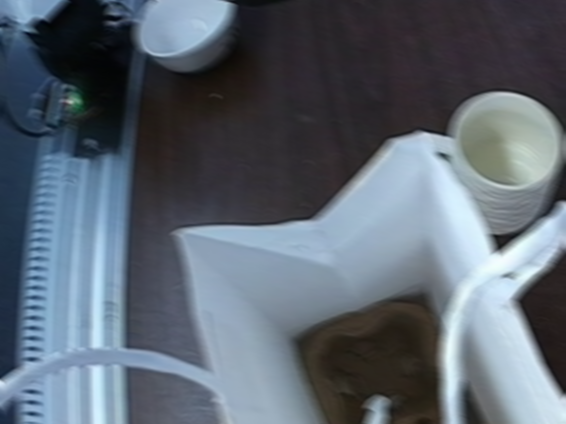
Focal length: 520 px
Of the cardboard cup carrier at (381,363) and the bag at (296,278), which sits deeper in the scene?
the cardboard cup carrier
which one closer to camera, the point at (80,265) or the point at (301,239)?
the point at (301,239)
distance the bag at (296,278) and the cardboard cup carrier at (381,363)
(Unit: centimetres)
18.8 cm
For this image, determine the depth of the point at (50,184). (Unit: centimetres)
57.3 cm
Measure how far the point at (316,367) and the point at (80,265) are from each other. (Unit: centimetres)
27.5 cm
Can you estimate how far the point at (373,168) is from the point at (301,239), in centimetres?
4.1 cm
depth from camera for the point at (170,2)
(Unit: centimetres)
57.2 cm
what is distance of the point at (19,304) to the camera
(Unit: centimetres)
51.9 cm
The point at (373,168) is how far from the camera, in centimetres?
19.3 cm
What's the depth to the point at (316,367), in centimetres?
39.1 cm
